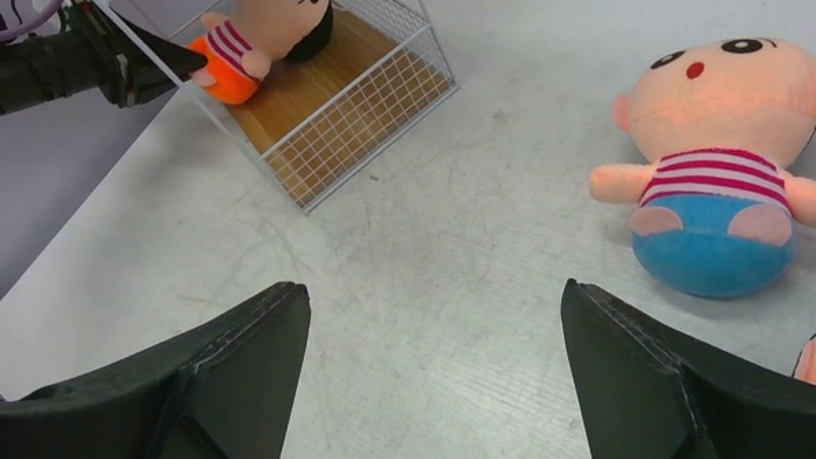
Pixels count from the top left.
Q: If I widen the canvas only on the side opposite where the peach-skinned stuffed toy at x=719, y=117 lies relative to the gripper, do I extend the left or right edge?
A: left
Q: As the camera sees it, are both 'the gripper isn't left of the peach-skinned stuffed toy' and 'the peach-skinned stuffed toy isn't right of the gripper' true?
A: no
